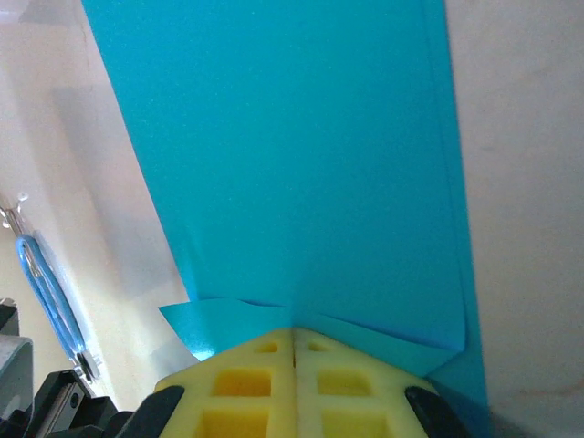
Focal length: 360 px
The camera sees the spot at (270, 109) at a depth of 7.1 cm.
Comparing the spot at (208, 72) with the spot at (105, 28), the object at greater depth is the spot at (105, 28).
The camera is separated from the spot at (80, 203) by 21.4 cm.
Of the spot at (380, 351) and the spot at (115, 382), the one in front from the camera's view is the spot at (380, 351).
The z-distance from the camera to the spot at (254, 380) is 7.2 cm.
